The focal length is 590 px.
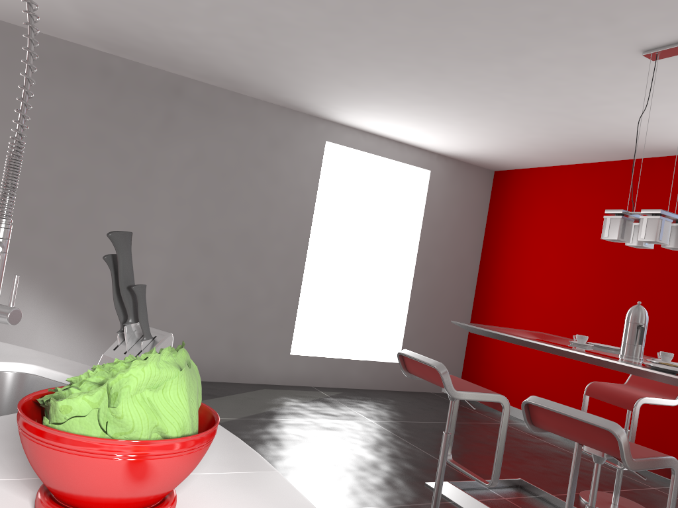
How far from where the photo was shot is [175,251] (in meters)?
5.07

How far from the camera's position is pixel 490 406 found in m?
2.90

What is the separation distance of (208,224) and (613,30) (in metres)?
3.49

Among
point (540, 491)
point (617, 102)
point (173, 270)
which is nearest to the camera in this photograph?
point (540, 491)

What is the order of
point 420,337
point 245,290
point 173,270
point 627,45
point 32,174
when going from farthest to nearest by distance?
point 420,337 → point 245,290 → point 173,270 → point 32,174 → point 627,45

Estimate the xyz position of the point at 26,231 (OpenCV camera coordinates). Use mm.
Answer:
(-2399, -170, 4512)

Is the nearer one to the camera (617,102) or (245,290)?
(617,102)

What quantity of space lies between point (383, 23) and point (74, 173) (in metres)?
2.78

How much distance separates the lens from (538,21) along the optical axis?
9.74 feet

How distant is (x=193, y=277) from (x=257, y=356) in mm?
978

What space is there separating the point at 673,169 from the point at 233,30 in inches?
147

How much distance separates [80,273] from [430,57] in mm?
3161

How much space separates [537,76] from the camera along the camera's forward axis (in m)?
3.70

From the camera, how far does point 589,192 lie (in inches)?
221

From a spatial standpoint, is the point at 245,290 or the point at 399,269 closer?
the point at 245,290

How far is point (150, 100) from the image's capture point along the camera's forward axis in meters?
4.89

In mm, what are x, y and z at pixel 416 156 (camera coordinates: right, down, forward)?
(819, -1037, 6236)

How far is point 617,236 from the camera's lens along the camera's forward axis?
2.96m

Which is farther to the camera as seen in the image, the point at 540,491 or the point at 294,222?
the point at 294,222

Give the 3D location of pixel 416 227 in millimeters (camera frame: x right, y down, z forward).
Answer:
(843, -293, 6415)

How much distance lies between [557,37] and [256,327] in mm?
3558

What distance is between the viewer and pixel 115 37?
4.30 meters

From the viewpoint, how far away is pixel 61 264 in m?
4.64
